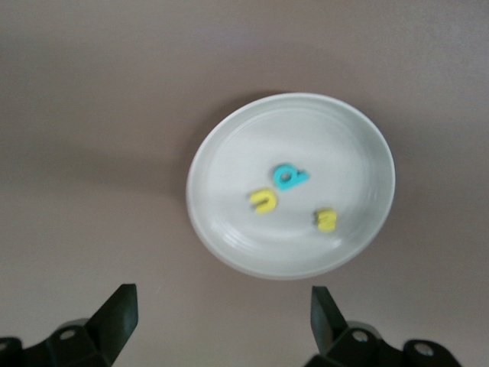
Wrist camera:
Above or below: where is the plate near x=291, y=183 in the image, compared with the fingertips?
In the image, the plate near x=291, y=183 is above the fingertips.
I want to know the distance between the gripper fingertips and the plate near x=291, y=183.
I estimate 156 mm.
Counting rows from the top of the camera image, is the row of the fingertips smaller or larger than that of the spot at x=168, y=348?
The row number is smaller for the fingertips.
